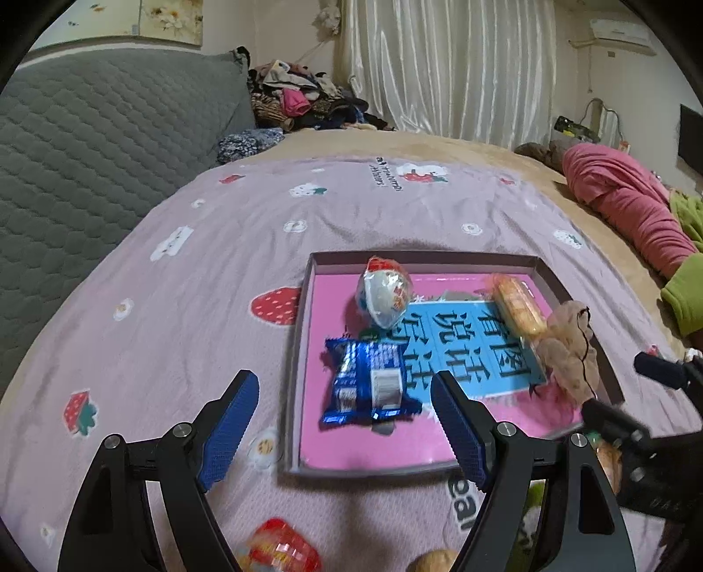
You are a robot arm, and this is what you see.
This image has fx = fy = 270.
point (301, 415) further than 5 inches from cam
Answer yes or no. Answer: Yes
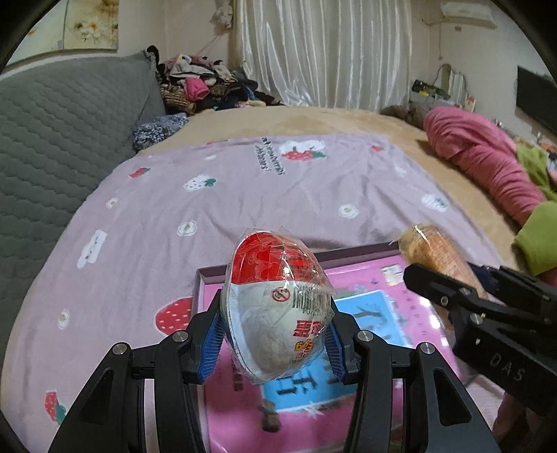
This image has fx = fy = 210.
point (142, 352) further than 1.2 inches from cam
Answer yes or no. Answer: Yes
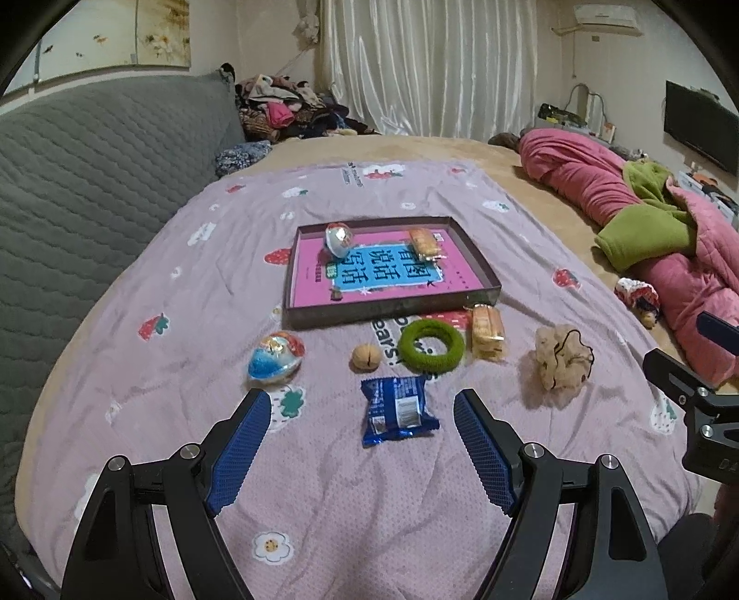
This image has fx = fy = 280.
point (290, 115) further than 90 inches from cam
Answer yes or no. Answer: No
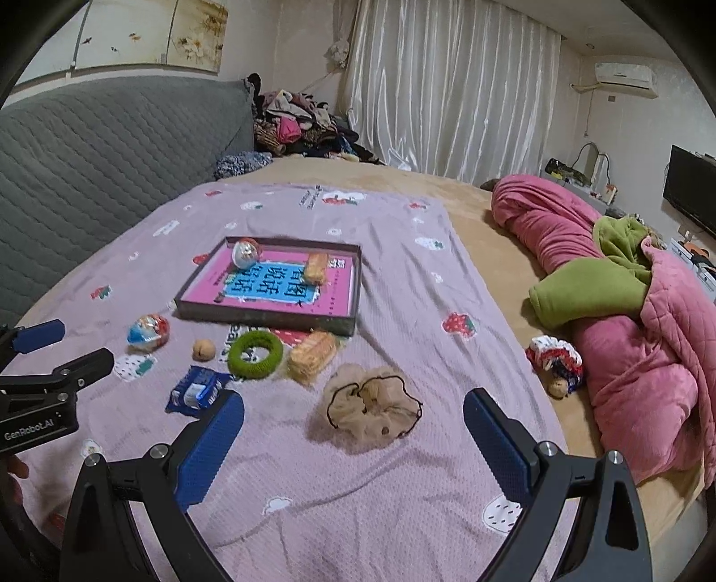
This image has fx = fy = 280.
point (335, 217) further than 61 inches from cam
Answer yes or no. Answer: No
